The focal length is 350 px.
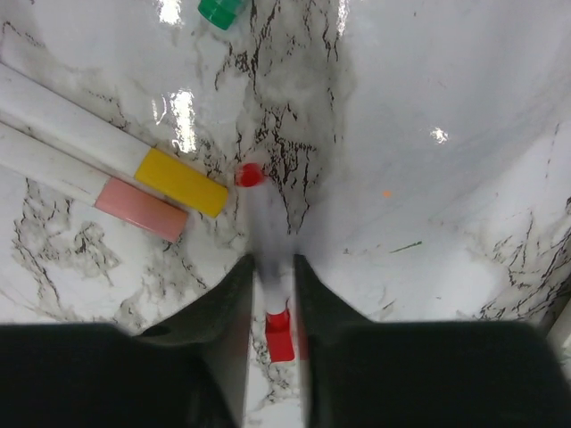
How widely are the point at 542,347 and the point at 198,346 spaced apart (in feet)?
0.171

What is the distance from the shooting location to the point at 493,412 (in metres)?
0.029

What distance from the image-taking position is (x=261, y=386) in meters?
0.213

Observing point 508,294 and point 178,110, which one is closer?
point 178,110

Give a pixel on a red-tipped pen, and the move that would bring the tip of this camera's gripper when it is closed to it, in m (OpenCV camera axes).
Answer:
(265,223), offset (-0.003, -0.017, -0.010)

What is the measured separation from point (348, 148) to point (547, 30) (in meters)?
0.064

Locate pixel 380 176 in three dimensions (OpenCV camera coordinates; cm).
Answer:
(3.3, -1.4, 12.6)

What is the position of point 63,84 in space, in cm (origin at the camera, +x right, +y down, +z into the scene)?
(-6.9, -4.1, 10.7)

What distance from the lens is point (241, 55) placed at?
0.336 ft

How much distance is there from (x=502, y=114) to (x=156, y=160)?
4.50 inches

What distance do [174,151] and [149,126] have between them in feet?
0.037

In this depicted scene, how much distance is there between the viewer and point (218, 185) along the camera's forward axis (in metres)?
0.124

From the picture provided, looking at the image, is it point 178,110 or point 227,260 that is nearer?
point 178,110

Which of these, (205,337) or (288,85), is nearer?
(205,337)

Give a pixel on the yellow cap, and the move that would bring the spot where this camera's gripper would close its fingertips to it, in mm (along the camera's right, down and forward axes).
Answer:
[180, 181], offset (-30, -31, -30)

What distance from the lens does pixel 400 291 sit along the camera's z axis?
162 mm

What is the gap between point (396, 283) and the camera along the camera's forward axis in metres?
0.159

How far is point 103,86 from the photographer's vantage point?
0.353 feet

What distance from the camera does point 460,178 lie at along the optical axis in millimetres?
127
